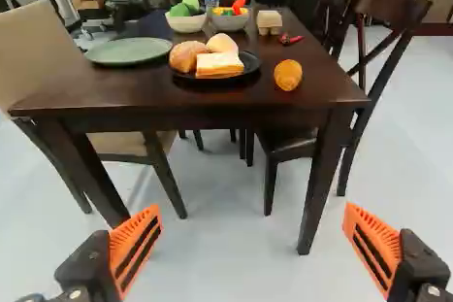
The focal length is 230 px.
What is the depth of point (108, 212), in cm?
72.4
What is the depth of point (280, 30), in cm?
98.1
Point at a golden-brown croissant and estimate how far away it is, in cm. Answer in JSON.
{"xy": [289, 74], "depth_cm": 53.9}
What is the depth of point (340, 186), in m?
1.192
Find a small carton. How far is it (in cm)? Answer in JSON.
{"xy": [270, 21], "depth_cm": 89.8}
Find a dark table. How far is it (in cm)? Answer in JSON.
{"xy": [254, 103], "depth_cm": 50.2}
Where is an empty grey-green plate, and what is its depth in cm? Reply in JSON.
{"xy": [129, 50], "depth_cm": 74.4}
